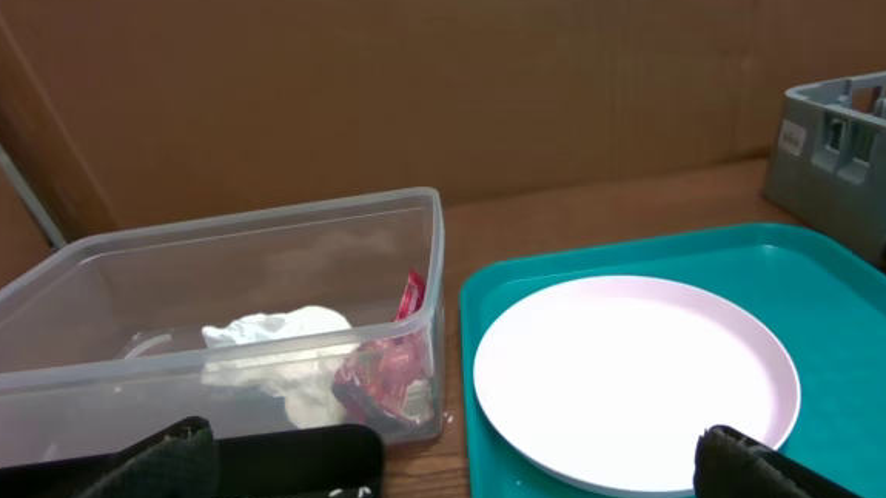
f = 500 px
1. Could you estimate how far the teal tray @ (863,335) is from the fingertips of the gripper? (in centimetres)
35.2 cm
2. Could you estimate how far the white plate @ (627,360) is from the fingertips of the gripper? (in centimetres)
26.4 cm
